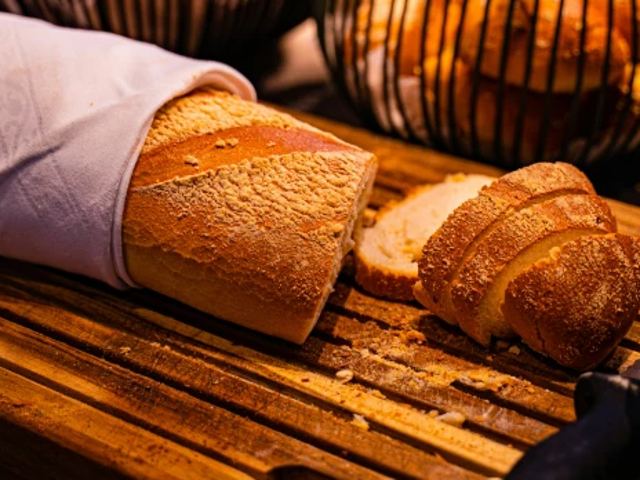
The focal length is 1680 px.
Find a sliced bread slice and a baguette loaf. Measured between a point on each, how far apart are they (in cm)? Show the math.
Sliced bread slice: at (408, 235), depth ~ 108.2 cm
Baguette loaf: at (244, 211), depth ~ 101.2 cm
Offset in the image plane ~ 10.5 cm
Depth offset = 108.2 - 101.2 = 7.0 cm
Distance = sqrt(offset in the image plane**2 + depth offset**2) = sqrt(10.5**2 + 7.0**2) = 12.6 cm
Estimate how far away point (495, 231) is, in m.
0.997
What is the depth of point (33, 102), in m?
1.061
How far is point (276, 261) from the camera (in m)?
0.997
